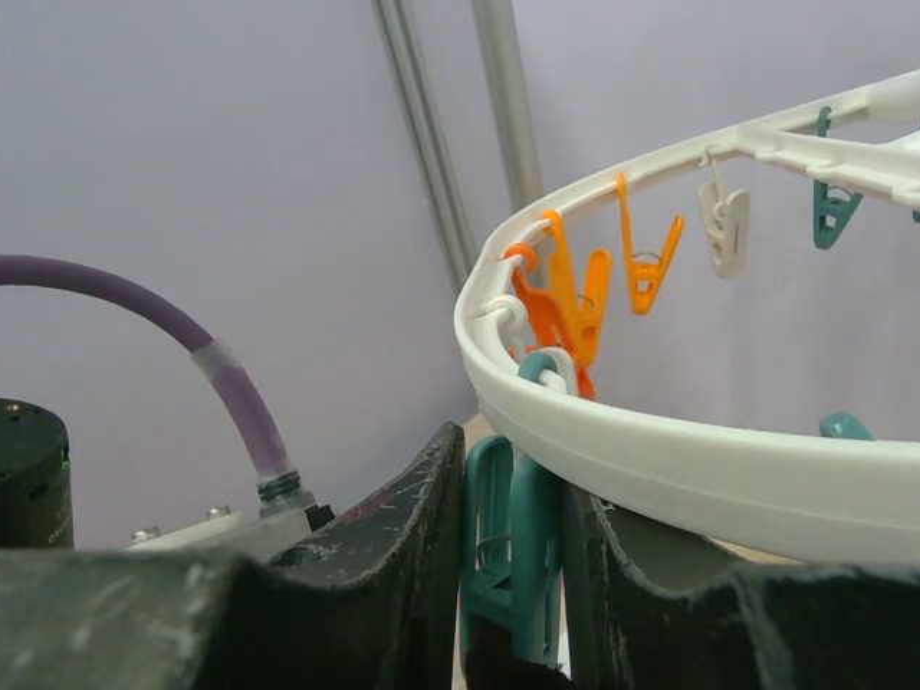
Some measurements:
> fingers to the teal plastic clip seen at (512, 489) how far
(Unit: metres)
0.023 meters
